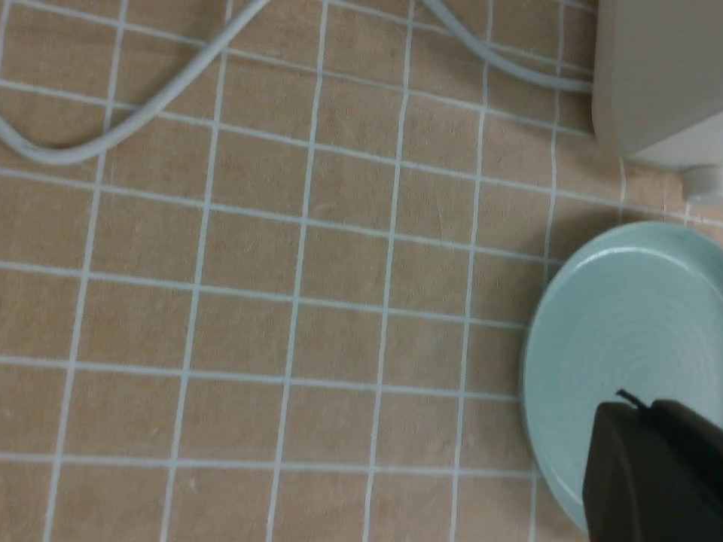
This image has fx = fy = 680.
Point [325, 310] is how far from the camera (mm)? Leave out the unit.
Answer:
353
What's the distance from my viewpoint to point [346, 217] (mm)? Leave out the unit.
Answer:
363
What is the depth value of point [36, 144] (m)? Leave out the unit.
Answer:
0.31
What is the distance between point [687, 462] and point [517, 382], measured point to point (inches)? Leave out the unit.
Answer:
12
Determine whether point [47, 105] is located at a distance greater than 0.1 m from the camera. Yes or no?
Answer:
Yes
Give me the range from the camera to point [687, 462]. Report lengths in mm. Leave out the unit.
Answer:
95
